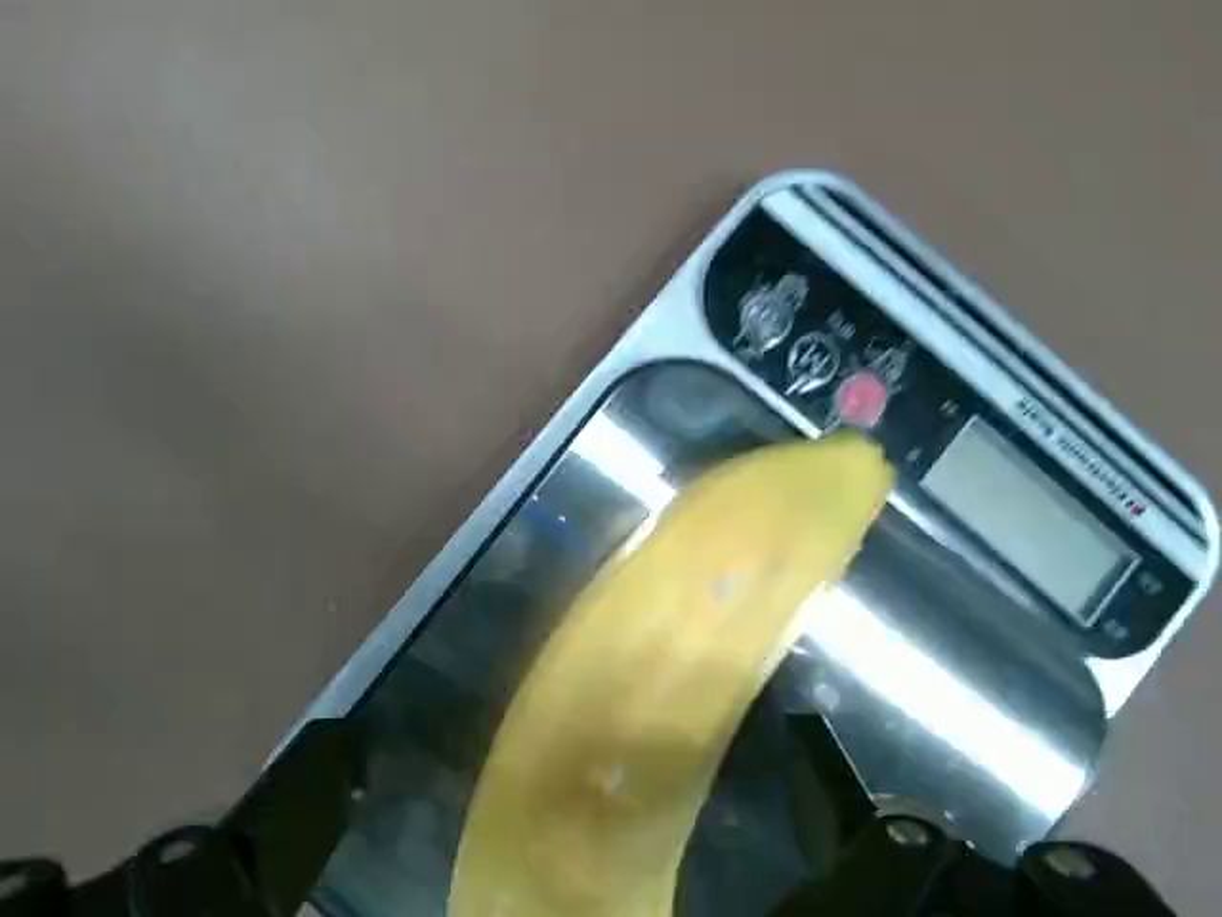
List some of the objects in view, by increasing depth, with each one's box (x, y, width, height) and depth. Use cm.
1. yellow banana: [449, 432, 443, 485]; 13.9 cm
2. silver digital kitchen scale: [307, 172, 911, 745]; 17.6 cm

